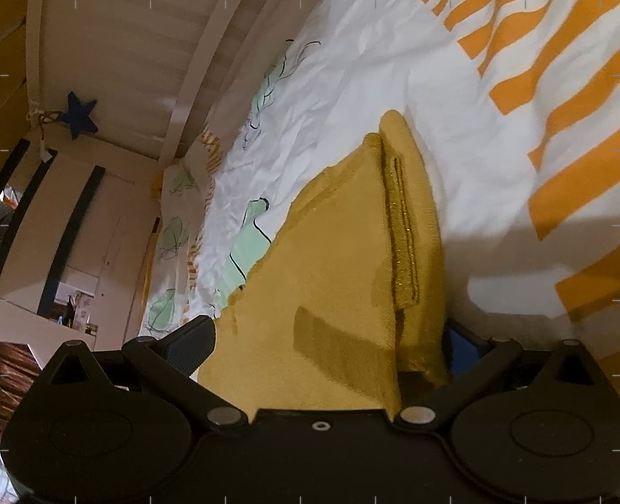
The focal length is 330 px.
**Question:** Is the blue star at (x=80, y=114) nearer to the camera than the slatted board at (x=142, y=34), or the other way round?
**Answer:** slatted board

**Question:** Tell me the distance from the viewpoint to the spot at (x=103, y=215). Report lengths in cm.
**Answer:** 114.8

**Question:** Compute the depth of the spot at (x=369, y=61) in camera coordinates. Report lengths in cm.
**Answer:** 21.5

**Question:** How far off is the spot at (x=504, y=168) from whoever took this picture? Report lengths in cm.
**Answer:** 10.3

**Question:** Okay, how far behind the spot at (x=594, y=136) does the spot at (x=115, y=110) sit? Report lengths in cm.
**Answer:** 102.7

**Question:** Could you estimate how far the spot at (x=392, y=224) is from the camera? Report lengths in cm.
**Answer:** 14.3

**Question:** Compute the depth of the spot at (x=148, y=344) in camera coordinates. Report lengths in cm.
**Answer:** 8.8

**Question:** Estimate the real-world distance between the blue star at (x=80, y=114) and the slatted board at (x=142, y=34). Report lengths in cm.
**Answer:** 49.7

